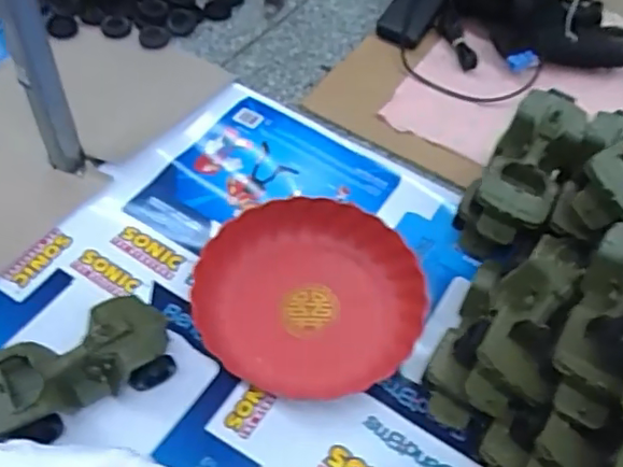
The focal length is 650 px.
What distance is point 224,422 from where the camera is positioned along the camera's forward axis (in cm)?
64.3

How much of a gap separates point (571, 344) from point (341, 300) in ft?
0.926

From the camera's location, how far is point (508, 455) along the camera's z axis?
575mm

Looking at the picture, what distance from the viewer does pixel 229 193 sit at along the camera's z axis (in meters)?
0.817

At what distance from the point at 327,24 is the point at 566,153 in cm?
46.5

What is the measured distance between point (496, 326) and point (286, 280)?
0.845ft

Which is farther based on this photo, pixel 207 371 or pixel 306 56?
pixel 306 56

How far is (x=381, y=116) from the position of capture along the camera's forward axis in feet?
2.936

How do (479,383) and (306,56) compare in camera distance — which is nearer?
(479,383)

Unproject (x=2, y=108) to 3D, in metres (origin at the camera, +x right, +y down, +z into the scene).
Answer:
(-0.400, -0.162, 0.859)

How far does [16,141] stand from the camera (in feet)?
2.761

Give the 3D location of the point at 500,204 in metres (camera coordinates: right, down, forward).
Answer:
(0.201, -0.030, 0.680)

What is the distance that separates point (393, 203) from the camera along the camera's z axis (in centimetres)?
82.6

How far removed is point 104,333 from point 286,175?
33.5 cm

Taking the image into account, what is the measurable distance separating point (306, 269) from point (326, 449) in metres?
0.205

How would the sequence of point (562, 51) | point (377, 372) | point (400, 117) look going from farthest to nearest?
point (562, 51) > point (400, 117) > point (377, 372)

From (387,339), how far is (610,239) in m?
0.244

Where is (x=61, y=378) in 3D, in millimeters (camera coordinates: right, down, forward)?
(-233, 136, 618)

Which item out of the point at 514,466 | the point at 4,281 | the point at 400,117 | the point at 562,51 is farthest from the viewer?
the point at 562,51

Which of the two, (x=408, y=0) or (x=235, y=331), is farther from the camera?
(x=408, y=0)

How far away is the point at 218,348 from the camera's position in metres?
0.682

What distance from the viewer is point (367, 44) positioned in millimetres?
1002

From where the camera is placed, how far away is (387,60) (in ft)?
3.213
